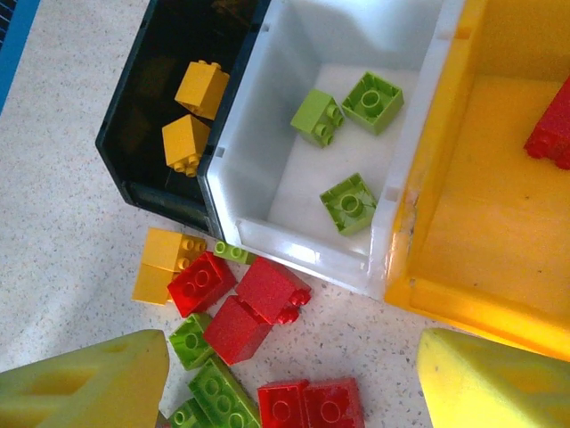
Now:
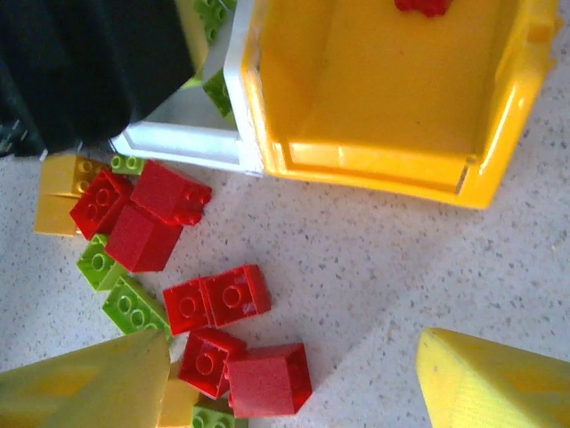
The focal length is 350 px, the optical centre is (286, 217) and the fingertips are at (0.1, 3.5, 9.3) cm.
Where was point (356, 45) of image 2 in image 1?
[479, 180]
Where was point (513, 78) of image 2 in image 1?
out of view
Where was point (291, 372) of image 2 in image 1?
out of view
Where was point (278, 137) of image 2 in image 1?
[407, 280]
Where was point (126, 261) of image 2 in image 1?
[223, 352]
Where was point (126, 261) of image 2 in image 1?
[222, 351]
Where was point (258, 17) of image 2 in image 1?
[416, 182]
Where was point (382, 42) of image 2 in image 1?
[507, 183]
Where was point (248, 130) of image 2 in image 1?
[378, 268]
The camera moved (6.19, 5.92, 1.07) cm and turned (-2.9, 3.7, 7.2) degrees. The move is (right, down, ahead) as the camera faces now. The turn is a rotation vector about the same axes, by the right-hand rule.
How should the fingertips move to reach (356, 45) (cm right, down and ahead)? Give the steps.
In image 1: (479, 180)
Lens distortion: small
Without the rotation = (479, 180) rotated by (2.9, -3.7, -7.2) degrees = (445, 141)
Parallax in y = 141 − 45 = 96 px
Pixels from centre = 141 − 217 = -76 px
Depth = (focal length × move down − pixels from centre × move ahead) / parallax = (350 × 5.92 − (-76) × 1.07) / 96 = (2072 − (-81.32)) / 96 = 2153.32 / 96 = 22.4 cm
Right of the camera ≈ 4.6 cm
Down from the camera ≈ -11.1 cm
Offset = (right, down, depth) − fingertips = (4.6, -11.1, 22.4) − (0.1, 3.5, 9.3) = (4.5, -14.6, 13.1) cm
Would the fingertips close on that exact spot? no
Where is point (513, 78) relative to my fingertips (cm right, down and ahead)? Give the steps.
In image 1: out of view, so can't triangulate
Depth by eye ≈ 12.7 cm
Right of the camera ≈ 8.4 cm
Down from the camera ≈ -5.1 cm
Offset = (right, down, depth) − fingertips = (8.4, -5.1, 12.7) − (0.1, 3.5, 9.3) = (8.3, -8.6, 3.4) cm
Would the fingertips close on that exact spot? no
